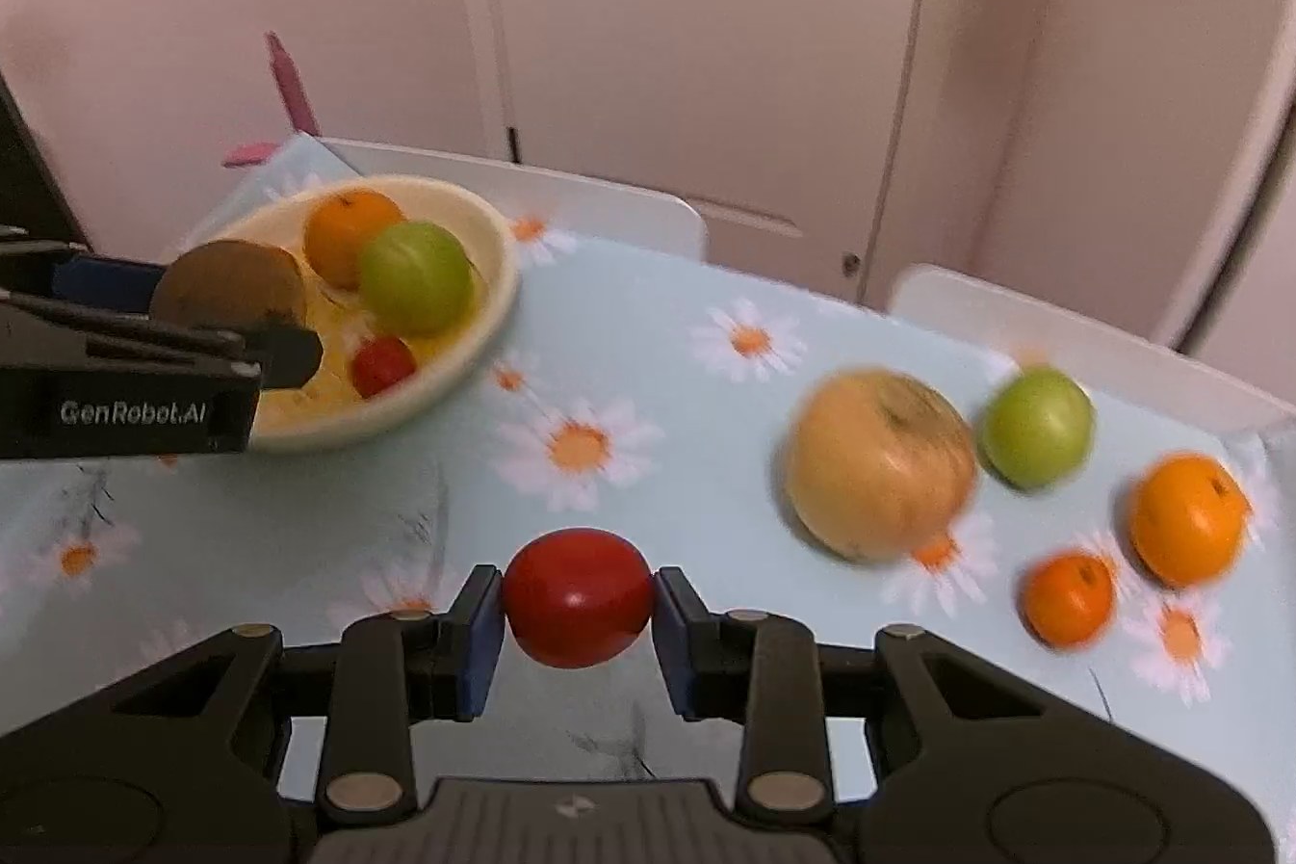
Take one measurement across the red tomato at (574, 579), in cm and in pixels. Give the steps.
Physical size ≈ 2.7 cm
Opposite edges: (562, 530), (596, 664)
Size in pixels = √((596 − 562)² + (664 − 530)²) = 138 px
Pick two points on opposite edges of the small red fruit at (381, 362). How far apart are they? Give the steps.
Physical size ≈ 2.9 cm
Opposite edges: (352, 383), (405, 346)
Size in pixels = √((405 − 352)² + (383 − 346)²) = 65 px
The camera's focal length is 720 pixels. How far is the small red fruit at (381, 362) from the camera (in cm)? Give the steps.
Depth = focal length × physical size / size in pixels = 720 × 2.9 / 65 = 32.1 cm
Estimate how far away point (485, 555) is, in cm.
27.3
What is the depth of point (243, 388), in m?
0.140
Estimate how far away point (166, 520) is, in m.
0.291
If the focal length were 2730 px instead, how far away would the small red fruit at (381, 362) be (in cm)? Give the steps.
Depth = focal length × physical size / size in pixels = 2730 × 2.9 / 65 = 121.8 cm
